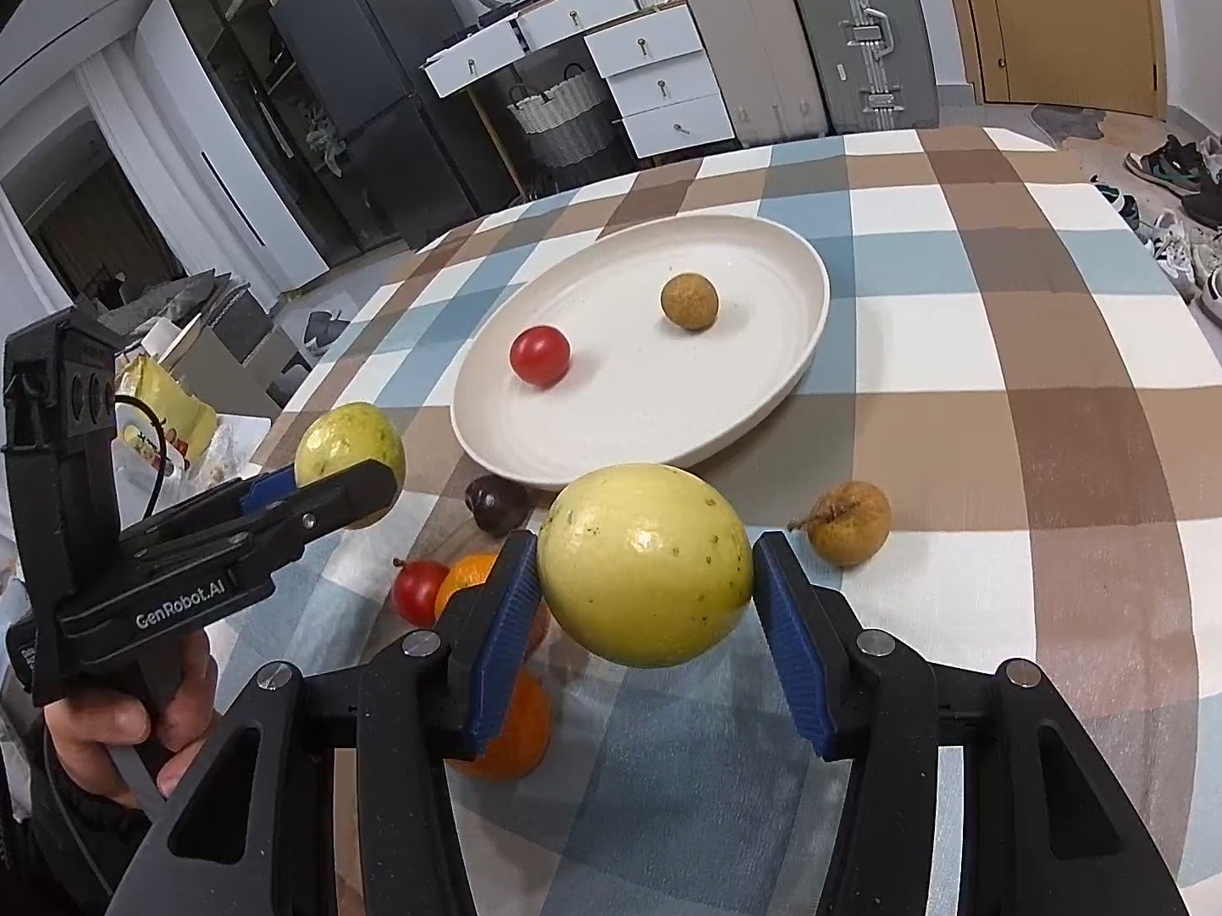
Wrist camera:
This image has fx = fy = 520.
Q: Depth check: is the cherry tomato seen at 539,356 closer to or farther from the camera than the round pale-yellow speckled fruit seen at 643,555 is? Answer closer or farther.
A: farther
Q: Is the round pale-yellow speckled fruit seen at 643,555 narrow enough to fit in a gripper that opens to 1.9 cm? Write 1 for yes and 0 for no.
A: 0
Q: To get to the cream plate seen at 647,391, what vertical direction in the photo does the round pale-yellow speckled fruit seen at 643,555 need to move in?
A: up
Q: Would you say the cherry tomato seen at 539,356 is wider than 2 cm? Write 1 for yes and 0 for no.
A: 1
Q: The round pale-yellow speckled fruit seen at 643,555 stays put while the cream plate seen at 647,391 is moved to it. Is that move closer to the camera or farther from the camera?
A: closer
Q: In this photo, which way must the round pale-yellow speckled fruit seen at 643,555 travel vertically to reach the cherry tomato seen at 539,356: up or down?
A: up
